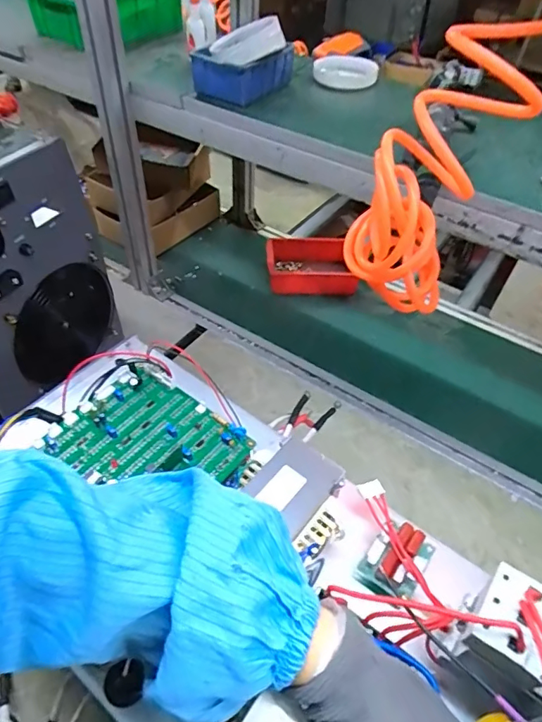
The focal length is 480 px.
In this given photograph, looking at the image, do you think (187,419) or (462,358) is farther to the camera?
(462,358)

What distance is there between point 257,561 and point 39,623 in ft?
0.377

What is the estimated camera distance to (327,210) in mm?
1225

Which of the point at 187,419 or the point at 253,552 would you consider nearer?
the point at 253,552

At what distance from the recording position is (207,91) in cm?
67.3

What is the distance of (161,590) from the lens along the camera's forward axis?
0.785 feet

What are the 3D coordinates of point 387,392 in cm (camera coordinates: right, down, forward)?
(21.3, 5.7, 87.2)

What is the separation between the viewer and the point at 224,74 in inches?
25.48

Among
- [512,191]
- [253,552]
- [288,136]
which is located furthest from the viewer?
[288,136]

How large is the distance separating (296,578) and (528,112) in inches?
14.52

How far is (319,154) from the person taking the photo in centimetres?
61.8

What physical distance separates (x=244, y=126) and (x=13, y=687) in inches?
28.27

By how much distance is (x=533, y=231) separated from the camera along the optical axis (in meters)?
0.527

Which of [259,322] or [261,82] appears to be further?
[259,322]

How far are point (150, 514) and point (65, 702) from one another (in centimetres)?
33.3

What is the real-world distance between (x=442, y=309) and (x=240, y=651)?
0.852 metres

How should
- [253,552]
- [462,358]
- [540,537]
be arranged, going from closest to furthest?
[253,552] < [540,537] < [462,358]

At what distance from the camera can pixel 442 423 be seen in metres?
0.849

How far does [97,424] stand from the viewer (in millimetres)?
456

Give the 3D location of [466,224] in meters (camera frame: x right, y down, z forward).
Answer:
(0.230, -0.160, 0.562)

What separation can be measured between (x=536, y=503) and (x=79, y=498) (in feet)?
2.305

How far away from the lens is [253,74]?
0.657 m

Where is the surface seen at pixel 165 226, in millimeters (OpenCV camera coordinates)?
(-233, -297, 1054)
